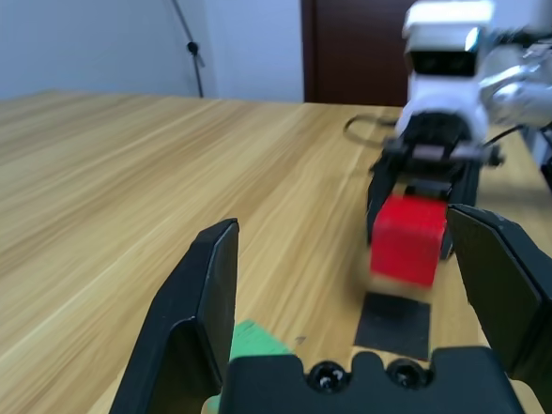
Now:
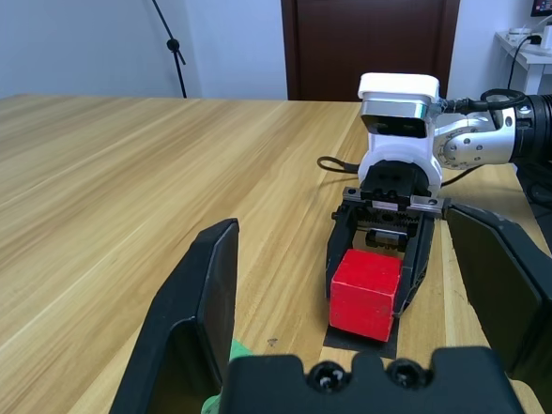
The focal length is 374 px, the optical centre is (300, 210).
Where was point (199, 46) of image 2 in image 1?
[217, 48]
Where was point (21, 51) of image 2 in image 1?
[46, 48]
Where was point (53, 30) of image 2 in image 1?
[78, 29]
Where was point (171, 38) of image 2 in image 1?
[191, 40]
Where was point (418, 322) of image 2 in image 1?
[449, 326]
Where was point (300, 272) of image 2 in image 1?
[327, 271]
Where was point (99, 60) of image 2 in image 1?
[121, 59]
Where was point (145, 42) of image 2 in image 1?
[165, 43]
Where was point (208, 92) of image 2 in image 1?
[225, 94]
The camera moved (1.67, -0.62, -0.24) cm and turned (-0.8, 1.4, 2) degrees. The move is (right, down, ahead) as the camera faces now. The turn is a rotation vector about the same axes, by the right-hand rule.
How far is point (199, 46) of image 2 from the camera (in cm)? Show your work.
Match in image 1: (217, 48)
Lens distortion: small
Corrected for the turn = (217, 48) rotated by (0.8, -1.4, -2) degrees = (201, 44)
Shift in x = 201 − 199 = 2 px, too small to triangulate
Depth by eye ≈ 213.2 cm
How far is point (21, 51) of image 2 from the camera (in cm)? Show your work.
Match in image 1: (46, 48)
Lens distortion: small
Corrected for the turn = (46, 48) rotated by (0.8, -1.4, -2) degrees = (25, 48)
Shift in x = 25 − 21 = 4 px, too small to triangulate
Depth by eye ≈ 112.4 cm
